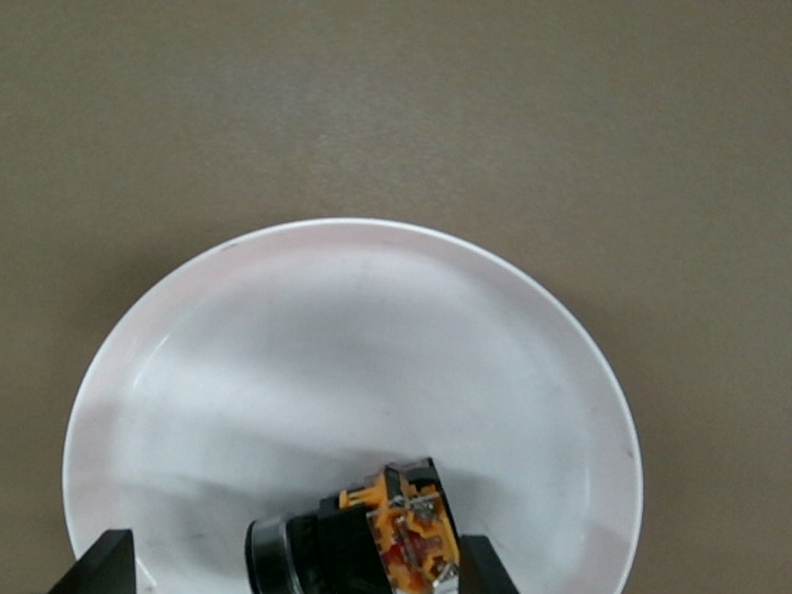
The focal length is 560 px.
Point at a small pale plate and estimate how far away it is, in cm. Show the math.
Location: (349, 329)
Opposite edges: (65, 453), (641, 453)
Span in pixels = 641 - 65 = 576 px
Actual span ≈ 17.8 cm
Depth = focal length × actual span / span in pixels = 560 × 17.8 / 576 = 17.3 cm
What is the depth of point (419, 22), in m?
0.16
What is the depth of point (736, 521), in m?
0.19
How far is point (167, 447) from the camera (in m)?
0.19
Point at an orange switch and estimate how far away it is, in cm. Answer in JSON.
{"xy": [356, 561], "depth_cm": 16.1}
